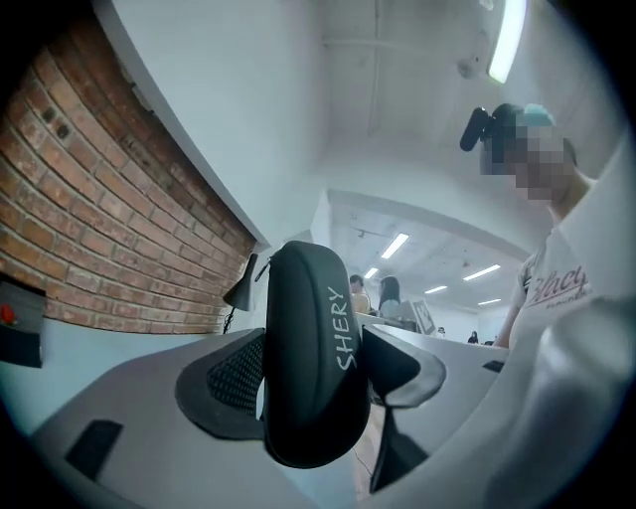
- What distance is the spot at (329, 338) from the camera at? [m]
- 0.087 meters
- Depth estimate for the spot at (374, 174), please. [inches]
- 52.3 inches
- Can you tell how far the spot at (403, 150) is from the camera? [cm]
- 146.4 centimeters
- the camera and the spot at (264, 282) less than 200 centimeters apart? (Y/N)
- Y
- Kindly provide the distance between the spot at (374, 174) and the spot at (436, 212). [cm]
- 69.5 centimeters
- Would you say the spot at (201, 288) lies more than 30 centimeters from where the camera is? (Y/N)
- Y
